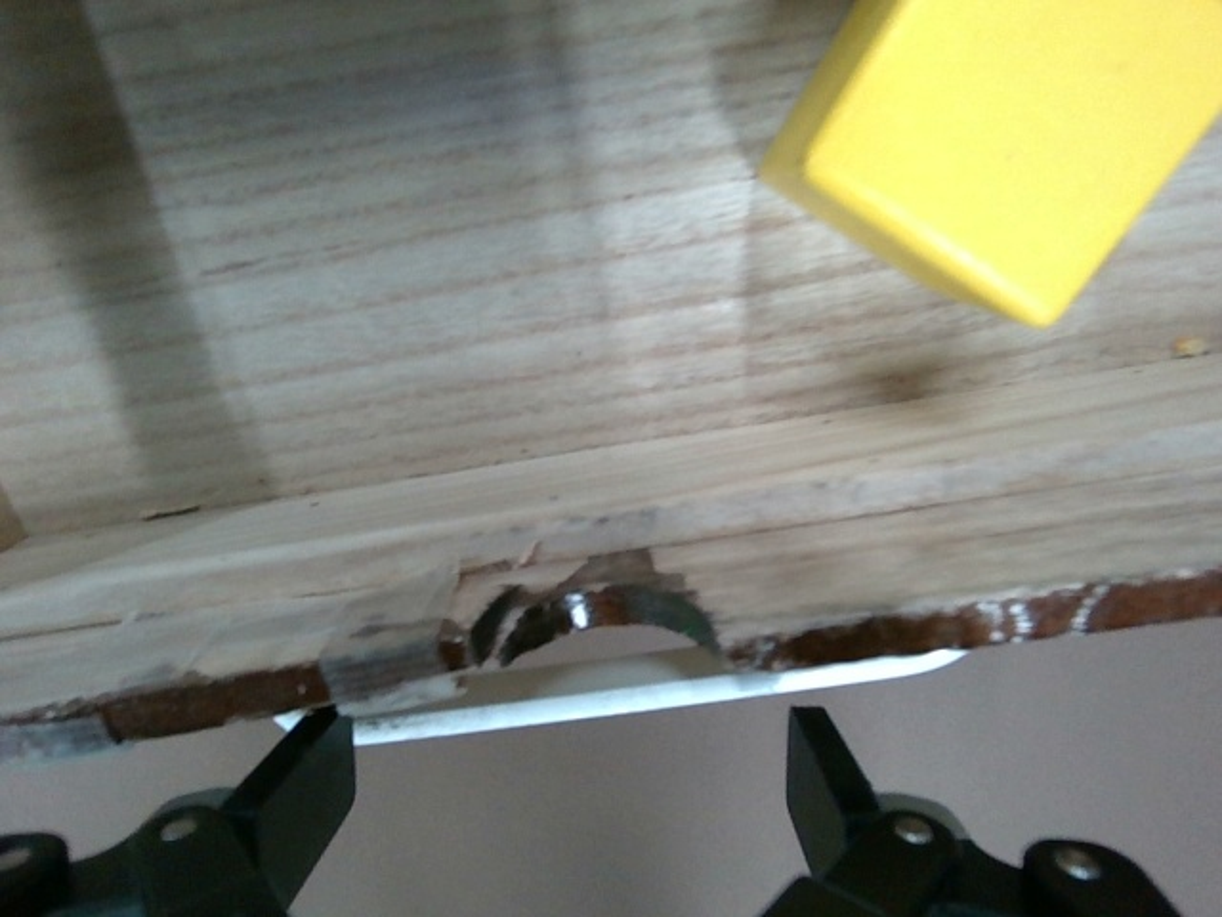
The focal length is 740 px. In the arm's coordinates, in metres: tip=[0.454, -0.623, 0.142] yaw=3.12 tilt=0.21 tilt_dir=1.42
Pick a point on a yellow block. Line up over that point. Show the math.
Yellow block: at (991, 153)
Spot straight below the gripper: (581, 663)
Offset right in the picture ≈ 0.069 m
Offset up in the picture ≈ 0.119 m
Picture right, in the arm's axes = (cos(yaw), sin(yaw)) = (cos(3.12), sin(3.12)) = (-1.000, 0.022)
Picture up, in the arm's axes = (-sin(yaw), cos(yaw)) = (-0.022, -1.000)
Move = offset right * picture right + offset up * picture up = 0.069 * (-1.000, 0.022) + 0.119 * (-0.022, -1.000) = (-0.072, -0.117) m
Target = tip + move = (0.454, -0.623) + (-0.072, -0.117) = (0.382, -0.740) m
Length of the move = sqrt((-0.072)^2 + (-0.117)^2) = 0.137 m
Already lined up (within 0.02 m)? 0.137 >= 0.02, so no
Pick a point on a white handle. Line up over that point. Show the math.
White handle: at (629, 686)
Spot straight below the gripper: (581, 663)
Offset right in the picture ≈ 0.013 m
Offset up in the picture ≈ 0.008 m, after correcting for the viewing angle (in raw pixels, the point is below the landing spot)
Picture right, in the arm's axes = (cos(yaw), sin(yaw)) = (cos(3.12), sin(3.12)) = (-1.000, 0.022)
Picture up, in the arm's axes = (-sin(yaw), cos(yaw)) = (-0.022, -1.000)
Move = offset right * picture right + offset up * picture up = 0.013 * (-1.000, 0.022) + 0.008 * (-0.022, -1.000) = (-0.013, -0.008) m
Target = tip + move = (0.454, -0.623) + (-0.013, -0.008) = (0.441, -0.631) m
Length of the move = sqrt((-0.013)^2 + (-0.008)^2) = 0.015 m
Already lined up (within 0.02 m)? 0.015 < 0.02, so yes
